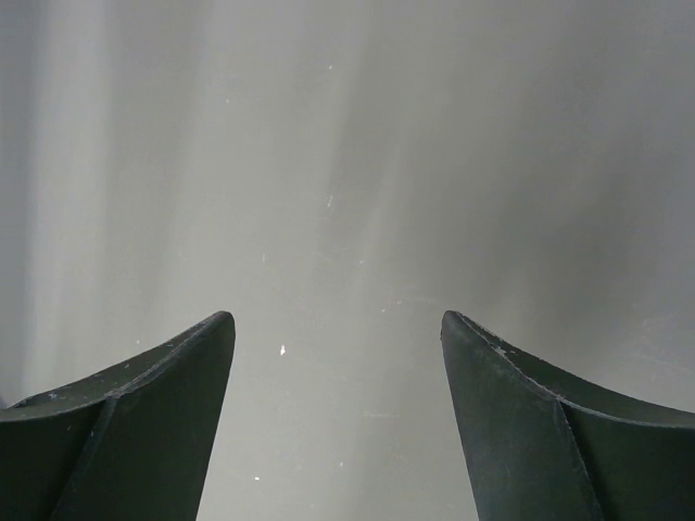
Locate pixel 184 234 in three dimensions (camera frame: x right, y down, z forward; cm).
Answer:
(-11.5, -2.1, 29.9)

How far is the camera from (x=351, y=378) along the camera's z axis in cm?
24.4

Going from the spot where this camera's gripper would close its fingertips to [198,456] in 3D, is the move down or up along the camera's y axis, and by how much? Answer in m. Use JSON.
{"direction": "down", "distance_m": 0.031}

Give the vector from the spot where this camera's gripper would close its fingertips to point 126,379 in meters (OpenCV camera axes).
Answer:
(-0.042, 0.003, -0.063)

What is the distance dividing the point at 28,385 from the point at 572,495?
1.904 ft

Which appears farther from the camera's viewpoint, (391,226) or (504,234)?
(391,226)

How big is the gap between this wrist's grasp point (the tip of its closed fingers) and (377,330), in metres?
0.085

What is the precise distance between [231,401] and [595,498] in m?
0.273

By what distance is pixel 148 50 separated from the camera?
0.942 ft

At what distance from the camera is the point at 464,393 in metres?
0.124

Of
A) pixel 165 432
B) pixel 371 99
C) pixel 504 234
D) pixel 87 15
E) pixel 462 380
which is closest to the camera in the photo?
pixel 165 432

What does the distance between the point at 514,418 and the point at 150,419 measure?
0.244ft

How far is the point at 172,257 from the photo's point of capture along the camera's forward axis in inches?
12.19

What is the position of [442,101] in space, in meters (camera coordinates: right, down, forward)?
(0.043, -0.074, 0.193)

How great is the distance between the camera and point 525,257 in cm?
18.5

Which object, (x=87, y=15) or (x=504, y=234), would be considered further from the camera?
(x=87, y=15)

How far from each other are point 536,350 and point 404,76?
0.460 feet

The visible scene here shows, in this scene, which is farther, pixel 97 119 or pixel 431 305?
pixel 97 119

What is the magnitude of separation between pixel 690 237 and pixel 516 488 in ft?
0.417

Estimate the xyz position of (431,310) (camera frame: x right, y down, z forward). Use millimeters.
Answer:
(42, 23, 212)

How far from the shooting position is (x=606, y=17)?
0.515 ft

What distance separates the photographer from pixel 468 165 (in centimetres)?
19.2

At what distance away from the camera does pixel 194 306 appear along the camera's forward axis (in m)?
0.305

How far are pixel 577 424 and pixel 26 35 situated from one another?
482mm

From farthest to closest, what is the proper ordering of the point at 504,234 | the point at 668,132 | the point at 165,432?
the point at 504,234
the point at 668,132
the point at 165,432

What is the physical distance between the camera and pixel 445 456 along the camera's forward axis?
0.221 metres

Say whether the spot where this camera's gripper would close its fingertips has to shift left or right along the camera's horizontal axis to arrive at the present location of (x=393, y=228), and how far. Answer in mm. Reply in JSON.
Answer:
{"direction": "right", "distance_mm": 27}
